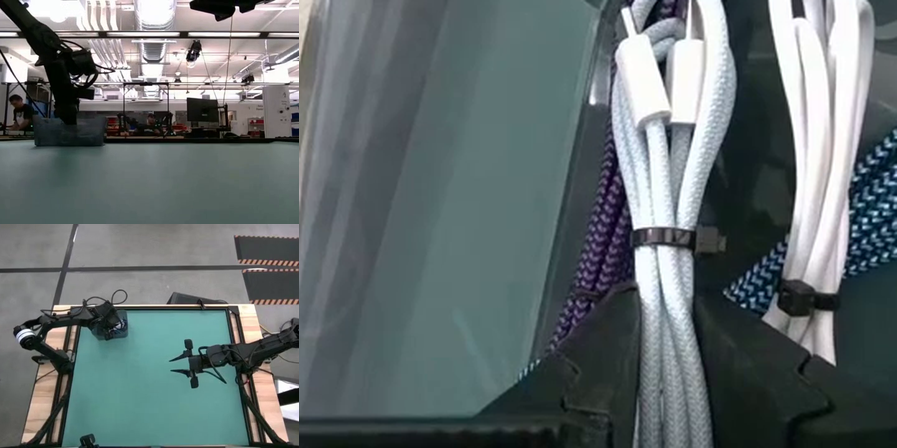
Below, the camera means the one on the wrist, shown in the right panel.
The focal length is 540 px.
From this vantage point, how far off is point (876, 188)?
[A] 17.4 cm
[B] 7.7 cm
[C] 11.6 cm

[C] 11.6 cm

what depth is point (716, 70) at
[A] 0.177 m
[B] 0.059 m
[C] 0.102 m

[C] 0.102 m

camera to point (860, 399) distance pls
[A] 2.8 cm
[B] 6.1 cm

[B] 6.1 cm

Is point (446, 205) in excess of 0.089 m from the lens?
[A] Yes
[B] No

[A] Yes

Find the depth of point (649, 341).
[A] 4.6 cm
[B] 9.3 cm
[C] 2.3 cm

[B] 9.3 cm

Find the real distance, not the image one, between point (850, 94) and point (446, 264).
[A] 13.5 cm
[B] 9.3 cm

[A] 13.5 cm

